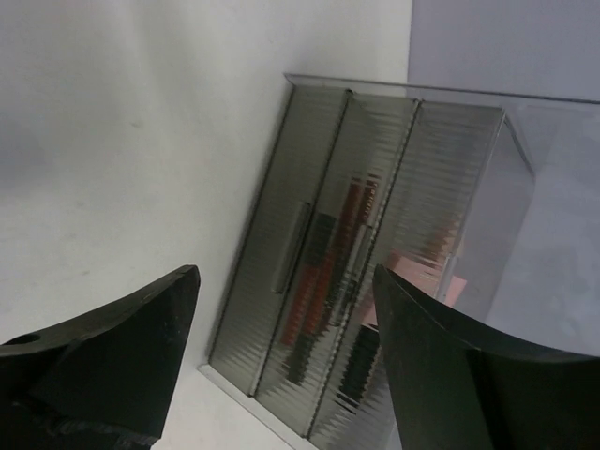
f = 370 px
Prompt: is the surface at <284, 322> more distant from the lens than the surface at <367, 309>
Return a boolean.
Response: True

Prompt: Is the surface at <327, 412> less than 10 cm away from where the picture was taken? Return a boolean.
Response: False

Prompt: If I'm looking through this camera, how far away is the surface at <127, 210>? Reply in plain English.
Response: The surface at <127, 210> sits about 21.6 cm away.

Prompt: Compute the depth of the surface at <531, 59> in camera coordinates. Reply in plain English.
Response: It's 35.8 cm away.

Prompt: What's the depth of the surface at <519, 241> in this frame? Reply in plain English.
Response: 35.3 cm or so.

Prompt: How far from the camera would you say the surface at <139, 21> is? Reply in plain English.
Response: Around 18.9 cm.

